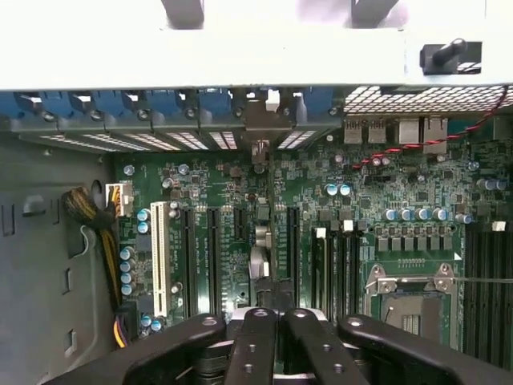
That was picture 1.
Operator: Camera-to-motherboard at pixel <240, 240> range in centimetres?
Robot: 24.5 cm
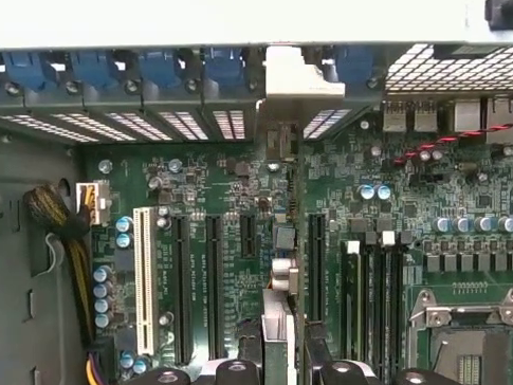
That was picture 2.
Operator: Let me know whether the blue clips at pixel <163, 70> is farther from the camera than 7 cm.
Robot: Yes
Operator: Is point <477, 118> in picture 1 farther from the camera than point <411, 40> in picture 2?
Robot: Yes
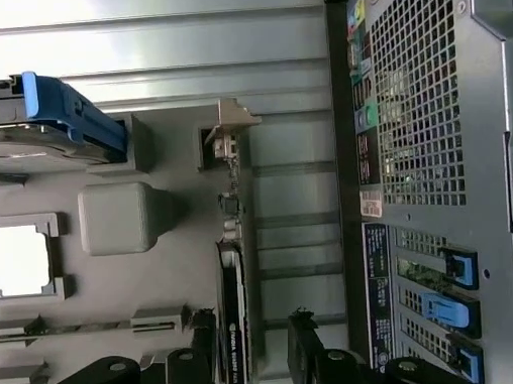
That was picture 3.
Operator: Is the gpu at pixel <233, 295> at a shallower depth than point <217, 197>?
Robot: Yes
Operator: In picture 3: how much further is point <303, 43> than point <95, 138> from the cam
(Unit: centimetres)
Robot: 10.8 cm
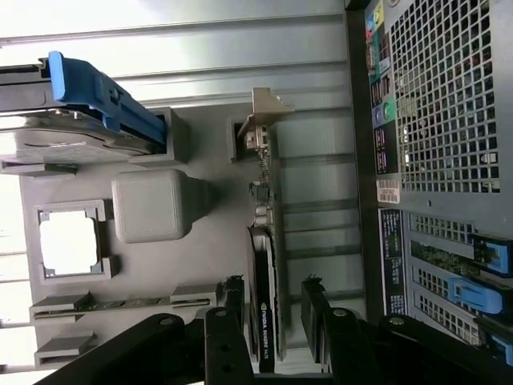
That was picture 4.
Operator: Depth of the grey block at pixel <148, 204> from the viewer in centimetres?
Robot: 12.4 cm
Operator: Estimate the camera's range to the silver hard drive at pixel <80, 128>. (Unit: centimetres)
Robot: 13.1 cm
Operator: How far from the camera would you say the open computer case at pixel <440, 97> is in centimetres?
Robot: 16.4 cm
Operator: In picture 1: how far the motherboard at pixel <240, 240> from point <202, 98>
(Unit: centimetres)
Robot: 14.2 cm
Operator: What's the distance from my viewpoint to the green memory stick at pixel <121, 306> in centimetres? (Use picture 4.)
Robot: 25.0 cm
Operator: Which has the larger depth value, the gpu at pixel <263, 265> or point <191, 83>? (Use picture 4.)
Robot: Point <191, 83>
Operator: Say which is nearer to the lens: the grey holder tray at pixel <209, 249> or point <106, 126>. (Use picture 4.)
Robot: Point <106, 126>
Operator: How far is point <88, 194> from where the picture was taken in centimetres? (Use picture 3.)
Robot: 15.4 cm
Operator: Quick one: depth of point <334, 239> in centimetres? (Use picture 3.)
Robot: 30.8 cm
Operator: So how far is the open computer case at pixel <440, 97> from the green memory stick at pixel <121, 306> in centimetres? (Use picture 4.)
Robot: 26.1 cm
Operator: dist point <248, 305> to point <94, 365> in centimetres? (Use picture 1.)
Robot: 17.9 cm
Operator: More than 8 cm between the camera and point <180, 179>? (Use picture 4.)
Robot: Yes
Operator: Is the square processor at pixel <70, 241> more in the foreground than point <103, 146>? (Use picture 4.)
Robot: No
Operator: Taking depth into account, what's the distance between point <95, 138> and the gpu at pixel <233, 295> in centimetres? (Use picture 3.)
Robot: 11.4 cm
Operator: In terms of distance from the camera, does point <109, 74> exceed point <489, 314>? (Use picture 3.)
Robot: Yes
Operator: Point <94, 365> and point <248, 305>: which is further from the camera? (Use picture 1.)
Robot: Point <248, 305>
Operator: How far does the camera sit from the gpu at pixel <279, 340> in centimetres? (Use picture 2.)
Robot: 13.1 cm
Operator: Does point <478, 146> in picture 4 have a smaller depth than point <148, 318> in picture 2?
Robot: Yes
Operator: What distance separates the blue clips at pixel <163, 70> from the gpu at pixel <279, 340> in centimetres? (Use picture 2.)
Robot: 9.2 cm
